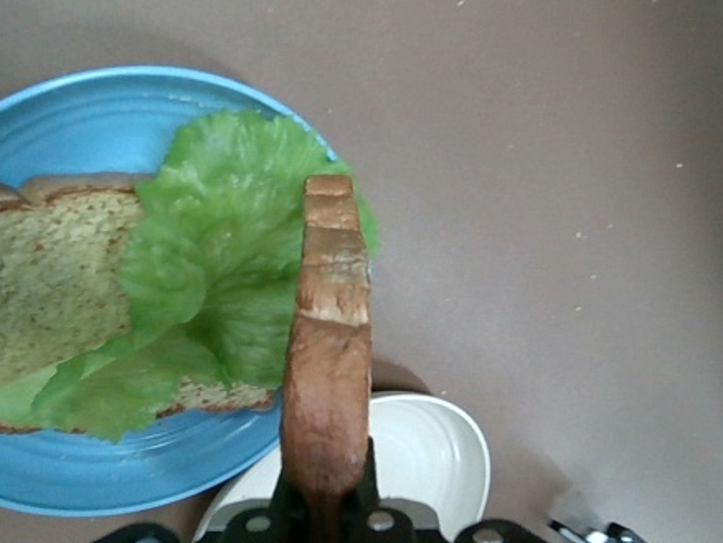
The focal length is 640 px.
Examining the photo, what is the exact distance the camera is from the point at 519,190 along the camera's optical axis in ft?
1.225

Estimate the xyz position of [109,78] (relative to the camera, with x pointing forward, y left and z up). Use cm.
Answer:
(22.7, 9.1, 7.0)

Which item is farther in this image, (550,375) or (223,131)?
(550,375)

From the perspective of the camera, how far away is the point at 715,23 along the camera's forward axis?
0.398 metres

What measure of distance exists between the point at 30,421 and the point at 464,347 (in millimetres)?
246

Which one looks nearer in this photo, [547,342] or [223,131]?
[223,131]

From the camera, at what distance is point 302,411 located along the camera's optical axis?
121mm

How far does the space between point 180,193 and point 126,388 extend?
0.257ft

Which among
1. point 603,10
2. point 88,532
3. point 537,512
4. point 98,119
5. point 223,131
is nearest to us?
point 223,131

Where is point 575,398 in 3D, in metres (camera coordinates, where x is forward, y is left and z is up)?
(0.479, -0.159, -0.094)

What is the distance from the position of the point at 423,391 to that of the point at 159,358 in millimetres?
200

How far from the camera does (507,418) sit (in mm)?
448

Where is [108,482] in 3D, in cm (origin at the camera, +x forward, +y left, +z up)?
(29.6, 11.4, -9.5)

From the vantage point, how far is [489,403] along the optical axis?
43.4 centimetres

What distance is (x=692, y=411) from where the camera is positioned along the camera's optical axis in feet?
1.873

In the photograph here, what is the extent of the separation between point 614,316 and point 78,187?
1.231ft

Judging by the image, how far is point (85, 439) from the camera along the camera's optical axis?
29.0 centimetres

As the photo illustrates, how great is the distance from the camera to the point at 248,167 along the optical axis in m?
0.216

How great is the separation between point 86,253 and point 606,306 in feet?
1.163

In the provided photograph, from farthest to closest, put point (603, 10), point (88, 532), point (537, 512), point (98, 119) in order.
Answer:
point (537, 512)
point (603, 10)
point (88, 532)
point (98, 119)

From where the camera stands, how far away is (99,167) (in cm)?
24.7

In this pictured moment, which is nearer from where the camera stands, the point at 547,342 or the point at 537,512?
the point at 547,342

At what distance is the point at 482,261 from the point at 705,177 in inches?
7.87
